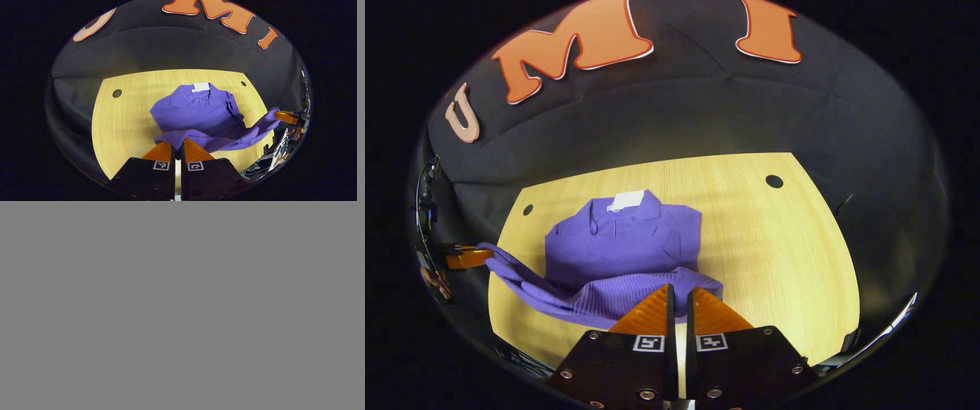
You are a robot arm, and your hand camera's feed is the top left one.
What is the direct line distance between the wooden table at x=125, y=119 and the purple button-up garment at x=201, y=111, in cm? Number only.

34.4

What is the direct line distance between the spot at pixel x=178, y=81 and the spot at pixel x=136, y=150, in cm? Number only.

44.1

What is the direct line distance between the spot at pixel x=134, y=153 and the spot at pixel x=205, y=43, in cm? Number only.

62.2

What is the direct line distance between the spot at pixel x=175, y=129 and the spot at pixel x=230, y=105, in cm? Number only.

33.0

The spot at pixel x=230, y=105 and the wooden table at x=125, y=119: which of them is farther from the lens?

spot at pixel x=230, y=105

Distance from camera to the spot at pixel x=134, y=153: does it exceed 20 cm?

yes

